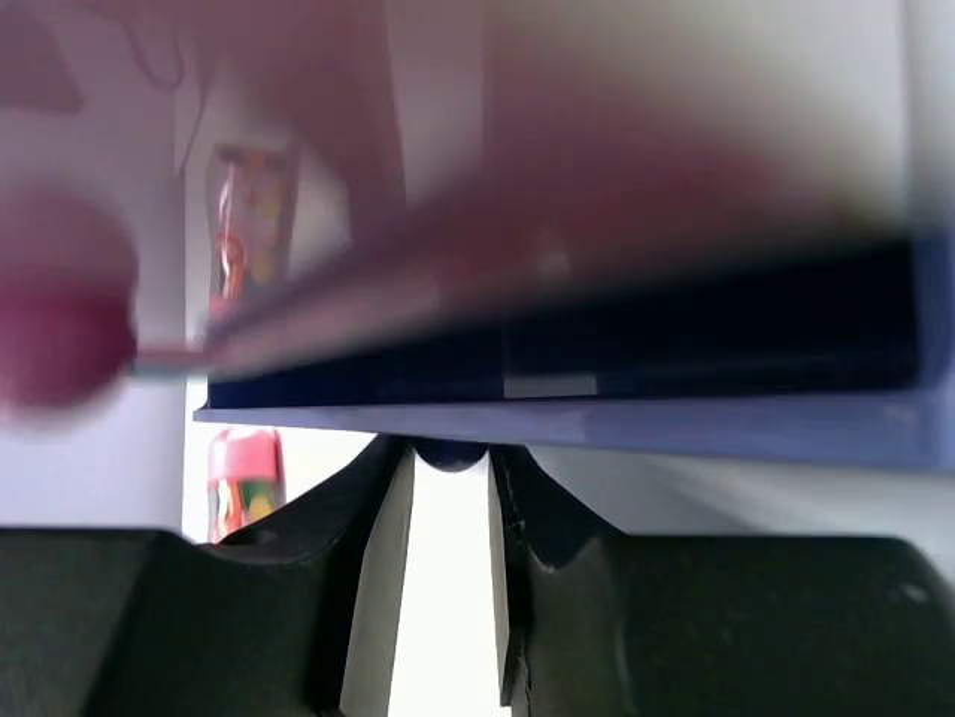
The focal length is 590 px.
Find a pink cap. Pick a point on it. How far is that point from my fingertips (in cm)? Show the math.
Where the fingertips would meet: at (453, 432), depth ≈ 14.9 cm
Pink cap: at (243, 454), depth ≈ 36.8 cm
Ahead = object depth - fingertip depth = 36.8 - 14.9 = 21.9 cm
Right of the fingertips ≈ -14.2 cm
Down from the fingertips ≈ 3.9 cm
Straight-line distance = √(ahead² + right² + down²) = √(21.9² + (-14.2)² + 3.9²) = 26.4 cm
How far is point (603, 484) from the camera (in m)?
0.153
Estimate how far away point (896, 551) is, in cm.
3.4
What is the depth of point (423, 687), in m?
0.226
